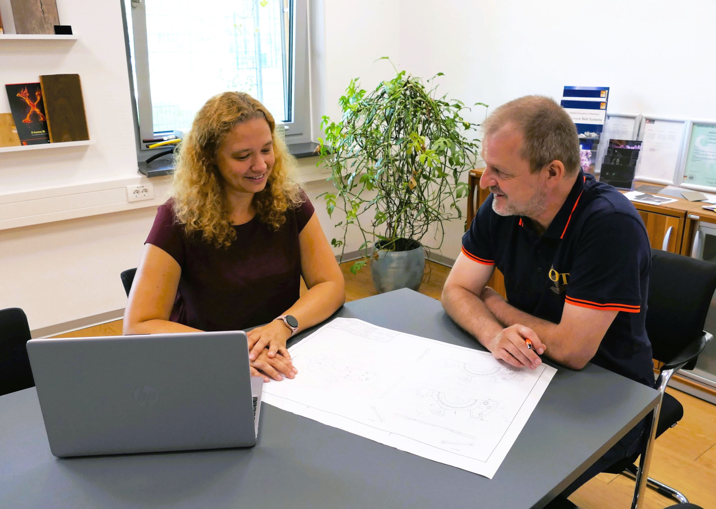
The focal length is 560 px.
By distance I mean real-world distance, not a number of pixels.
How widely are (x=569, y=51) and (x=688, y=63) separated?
61 centimetres

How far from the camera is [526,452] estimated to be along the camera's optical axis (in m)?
0.99

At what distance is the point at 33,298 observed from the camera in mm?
2885

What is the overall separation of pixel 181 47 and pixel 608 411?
3.01 metres

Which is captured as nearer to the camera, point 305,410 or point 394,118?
point 305,410

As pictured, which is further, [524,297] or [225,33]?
[225,33]

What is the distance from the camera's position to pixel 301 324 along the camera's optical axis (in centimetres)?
144

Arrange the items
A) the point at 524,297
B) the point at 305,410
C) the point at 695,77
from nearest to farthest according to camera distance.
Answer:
the point at 305,410, the point at 524,297, the point at 695,77

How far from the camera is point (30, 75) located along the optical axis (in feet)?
8.52

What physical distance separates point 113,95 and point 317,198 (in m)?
1.39

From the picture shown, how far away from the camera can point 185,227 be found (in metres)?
1.55

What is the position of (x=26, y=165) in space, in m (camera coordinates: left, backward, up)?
(1.59, -2.70, 0.43)

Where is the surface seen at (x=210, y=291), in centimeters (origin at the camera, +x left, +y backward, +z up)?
(43, -164, -11)

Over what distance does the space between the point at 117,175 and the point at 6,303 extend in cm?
83

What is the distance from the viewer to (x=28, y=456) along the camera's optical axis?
100cm

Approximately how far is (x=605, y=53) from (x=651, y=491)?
2039 millimetres

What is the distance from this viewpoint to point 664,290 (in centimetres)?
161

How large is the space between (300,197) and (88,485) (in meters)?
1.04

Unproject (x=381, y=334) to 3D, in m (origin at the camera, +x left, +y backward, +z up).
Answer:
(-0.06, -1.42, -0.20)

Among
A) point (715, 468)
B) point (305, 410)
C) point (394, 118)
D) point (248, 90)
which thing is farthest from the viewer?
point (248, 90)

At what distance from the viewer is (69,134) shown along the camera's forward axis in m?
2.71

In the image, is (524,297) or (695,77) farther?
(695,77)

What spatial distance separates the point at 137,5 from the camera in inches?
118
